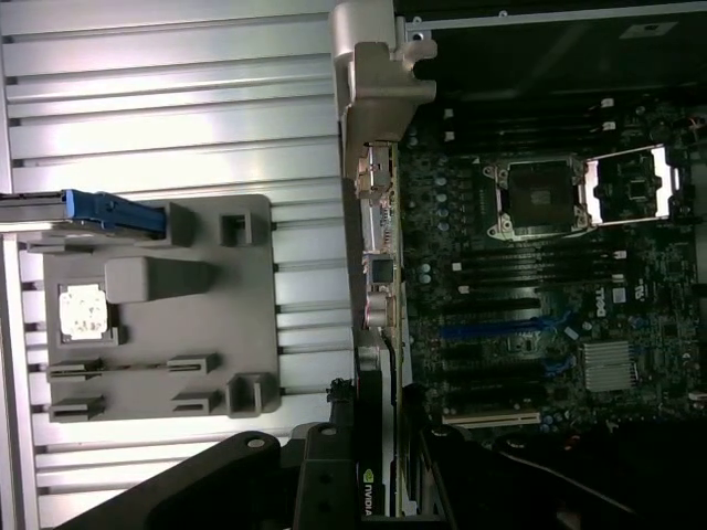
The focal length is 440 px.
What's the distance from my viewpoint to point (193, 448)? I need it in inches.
16.4 in.
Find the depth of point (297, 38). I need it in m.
0.414 m.
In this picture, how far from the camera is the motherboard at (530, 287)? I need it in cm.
39.7 cm.
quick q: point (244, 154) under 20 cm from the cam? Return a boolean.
False
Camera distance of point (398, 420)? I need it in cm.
13.9 cm.
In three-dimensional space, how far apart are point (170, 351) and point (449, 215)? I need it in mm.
290 mm.
